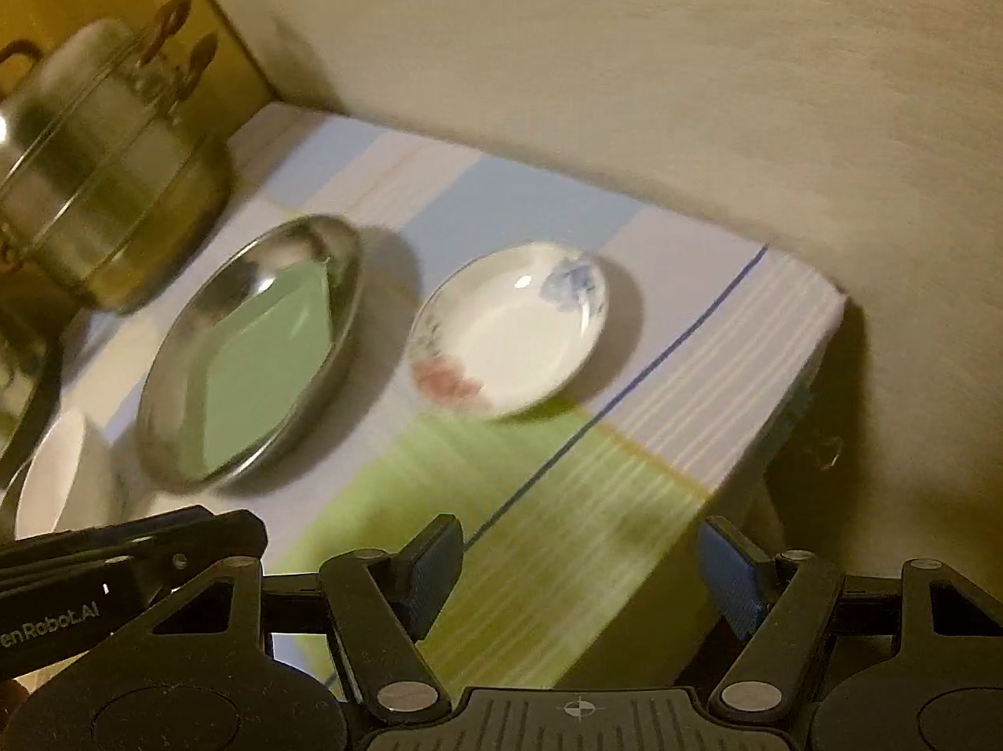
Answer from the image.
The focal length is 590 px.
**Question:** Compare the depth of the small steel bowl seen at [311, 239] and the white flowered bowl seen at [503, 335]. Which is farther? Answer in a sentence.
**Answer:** Seen from the camera, of the small steel bowl seen at [311, 239] and the white flowered bowl seen at [503, 335] the further one is the small steel bowl.

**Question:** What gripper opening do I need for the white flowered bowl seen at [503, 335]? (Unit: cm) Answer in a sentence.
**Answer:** The white flowered bowl seen at [503, 335] has a width of 10.6 cm.

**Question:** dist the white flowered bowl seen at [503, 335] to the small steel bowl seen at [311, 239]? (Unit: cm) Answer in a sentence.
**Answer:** Measured in 3D, the distance from the white flowered bowl seen at [503, 335] to the small steel bowl seen at [311, 239] is 17.8 cm.

